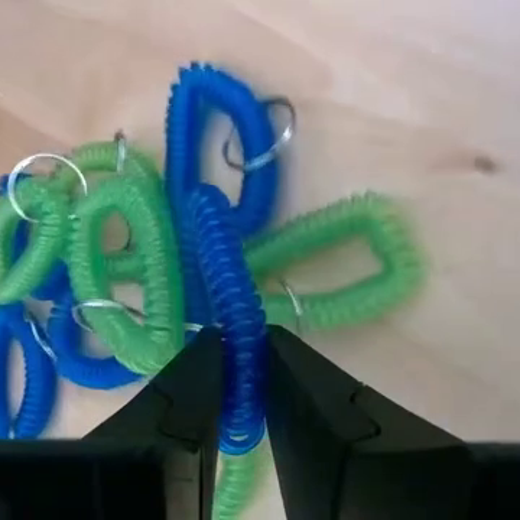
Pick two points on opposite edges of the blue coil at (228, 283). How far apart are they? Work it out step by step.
Physical span ~ 6.4 cm
Endpoints: (216, 187), (251, 448)
Apparent span = sqrt((251 - 216)**2 + (448 - 187)**2) = 263 px
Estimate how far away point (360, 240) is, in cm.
12.0
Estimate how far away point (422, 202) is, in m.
0.113
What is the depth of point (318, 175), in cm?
12.7
